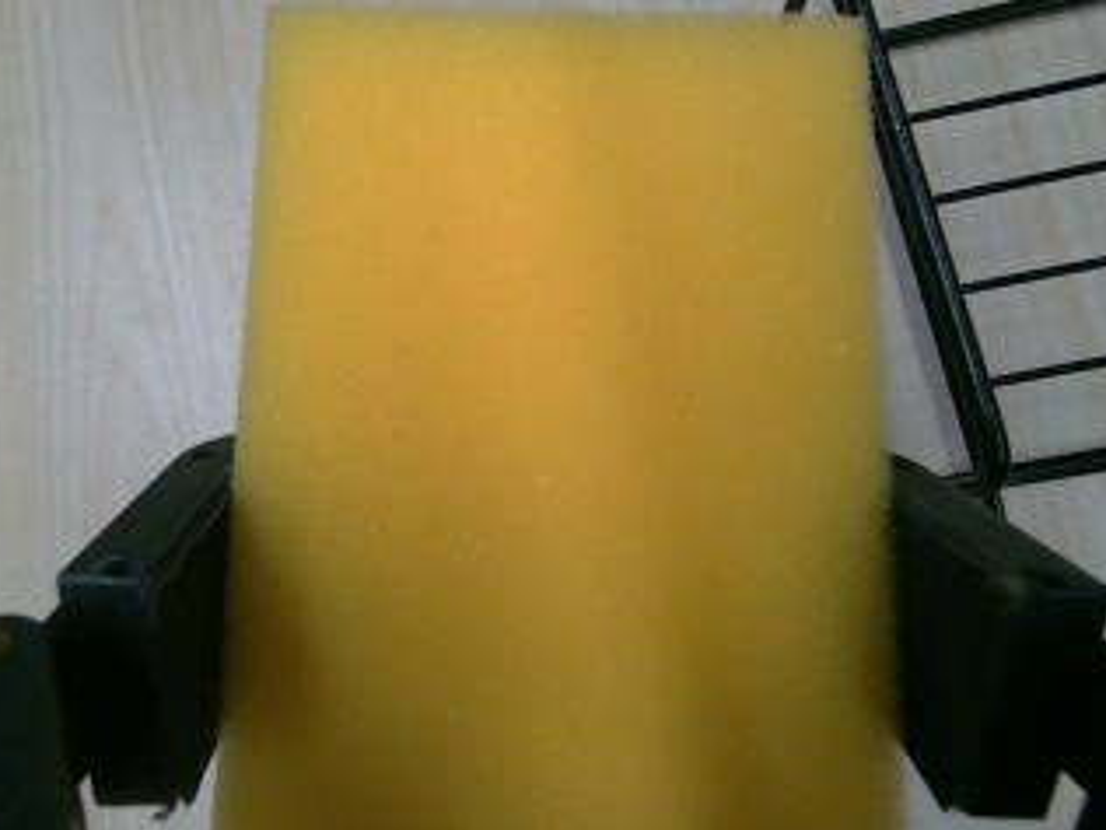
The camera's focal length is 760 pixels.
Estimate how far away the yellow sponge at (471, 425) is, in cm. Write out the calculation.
True span ≈ 6.0 cm
Endpoints: (239, 425), (880, 425)
Span in pixels = 880 - 239 = 641 px
Distance = focal length * true span / span in pixels = 760 * 6.0 / 641 = 7.1 cm
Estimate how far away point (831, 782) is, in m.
0.07
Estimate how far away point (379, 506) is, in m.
0.07
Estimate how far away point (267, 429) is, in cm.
7.0
